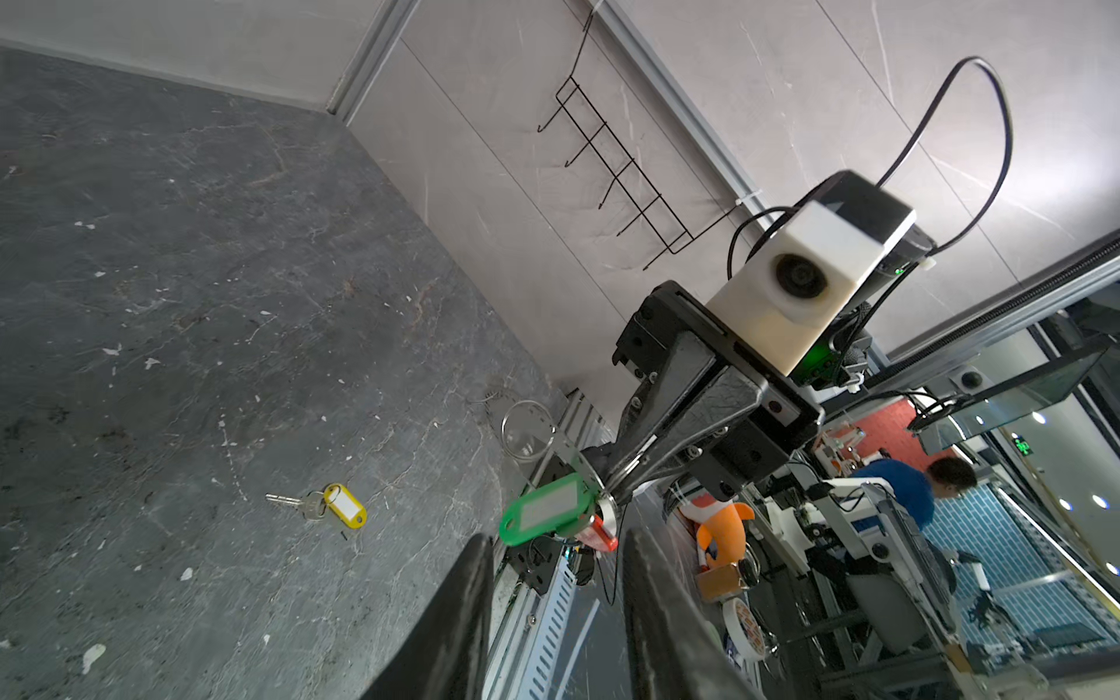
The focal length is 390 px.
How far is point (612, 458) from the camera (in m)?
0.16
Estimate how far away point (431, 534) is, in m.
0.43
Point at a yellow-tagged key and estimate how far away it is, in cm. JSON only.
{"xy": [340, 499], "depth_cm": 38.0}
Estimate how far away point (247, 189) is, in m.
0.51
